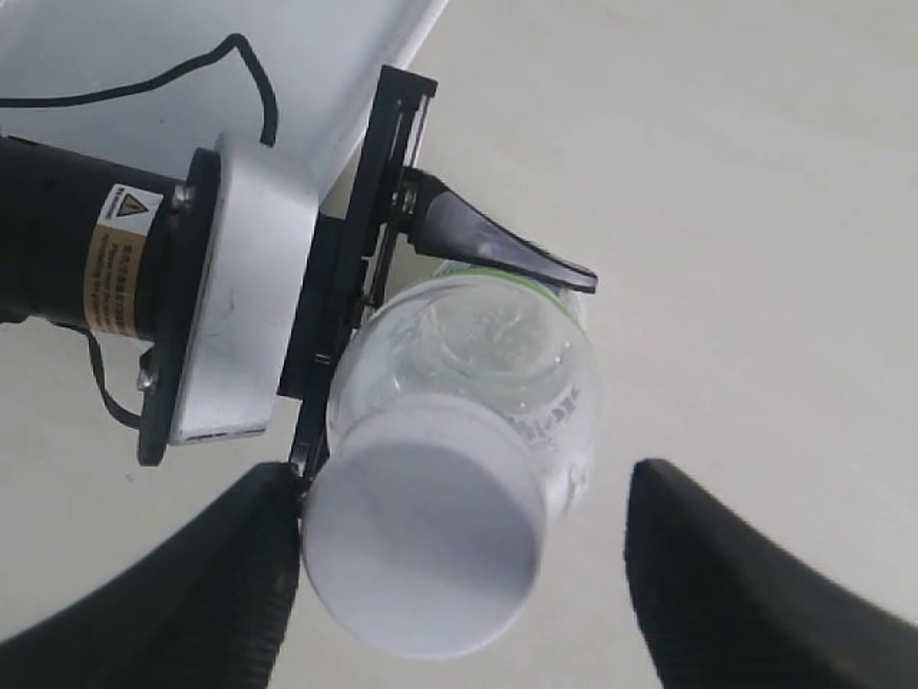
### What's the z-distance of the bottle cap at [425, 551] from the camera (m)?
0.111m

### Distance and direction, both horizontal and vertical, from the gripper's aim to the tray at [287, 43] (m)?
left by 0.082m and up by 0.077m

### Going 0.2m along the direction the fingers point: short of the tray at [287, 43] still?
yes

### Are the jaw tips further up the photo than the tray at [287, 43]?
no

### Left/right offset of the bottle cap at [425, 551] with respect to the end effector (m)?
left by 0.007m

